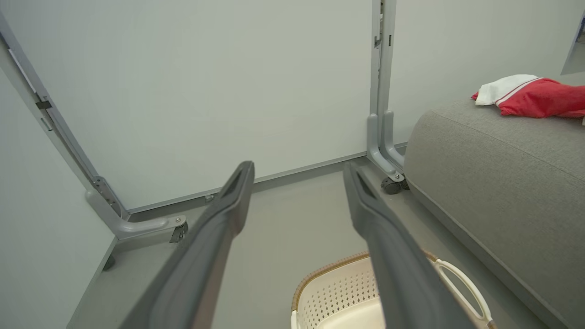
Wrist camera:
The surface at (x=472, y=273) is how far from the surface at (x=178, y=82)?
36.2 inches
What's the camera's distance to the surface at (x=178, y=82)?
25.1 inches
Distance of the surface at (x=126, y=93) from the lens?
24.3 inches
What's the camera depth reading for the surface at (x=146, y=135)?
26.8 inches
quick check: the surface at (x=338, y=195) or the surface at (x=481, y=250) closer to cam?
The surface at (x=481, y=250)
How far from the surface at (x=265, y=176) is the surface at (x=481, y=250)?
25.8 inches
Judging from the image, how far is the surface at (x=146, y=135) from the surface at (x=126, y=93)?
5.1 inches
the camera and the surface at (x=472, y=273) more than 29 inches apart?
No
